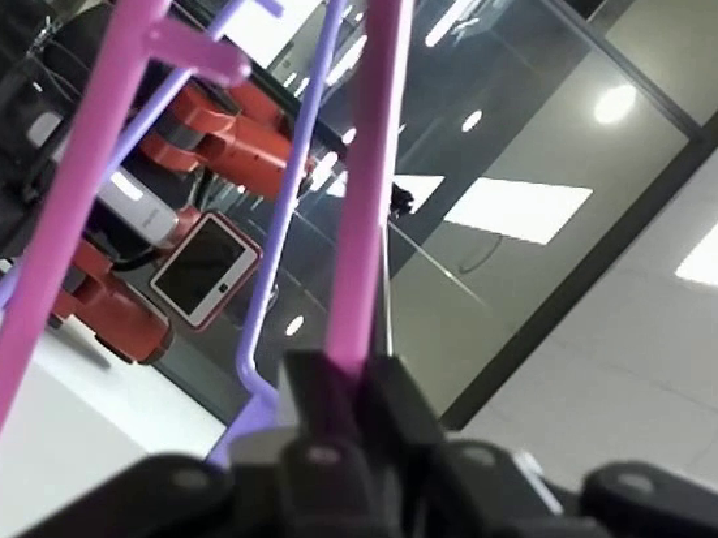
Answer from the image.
(1) Estimate how far from the lens the surface at column 123, row 424 is. I need it in cm. Leave out the unit.
Solution: 219
(2) Is the surface at column 560, row 219 or is the surface at column 141, row 190 the farther one from the camera?
Solution: surface at column 560, row 219
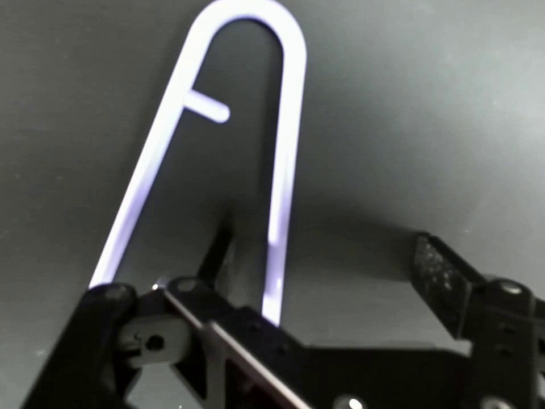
(3) Estimate how far from the lens the surface at column 540, row 154 is. I need it in cm. Leave out the unit.
Solution: 16
(4) Is the surface at column 355, row 80 or is the surface at column 340, row 295 the farther one from the camera?
Solution: surface at column 340, row 295
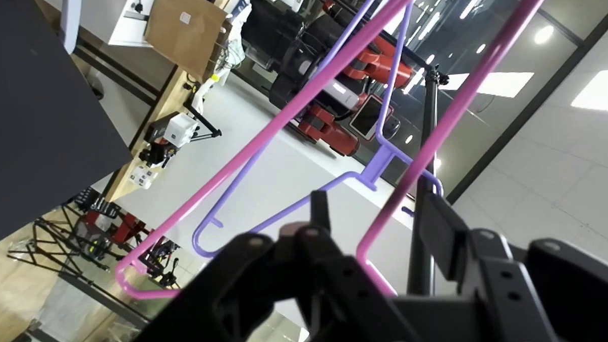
(5) Estimate how far from the lens the black rod at pixel column 431, row 103 is. I need it in cm. Leave out the unit.
Solution: 73
(6) Is the surface at column 200, row 30 or is the surface at column 577, row 228 the farther one from the camera?
Solution: surface at column 577, row 228
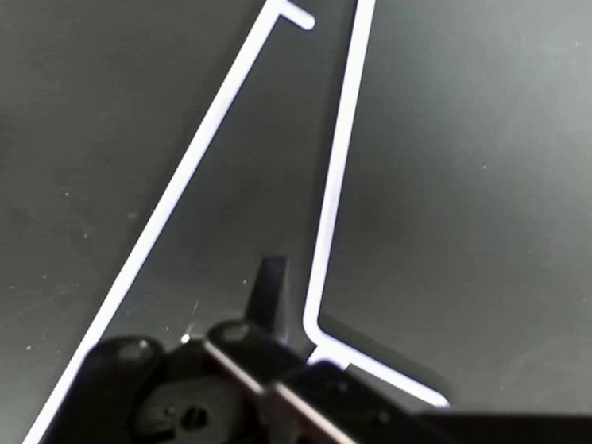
(7) Estimate how far from the lens the surface at column 333, row 6 is. I need it in cm. Leave out the unit.
Solution: 25
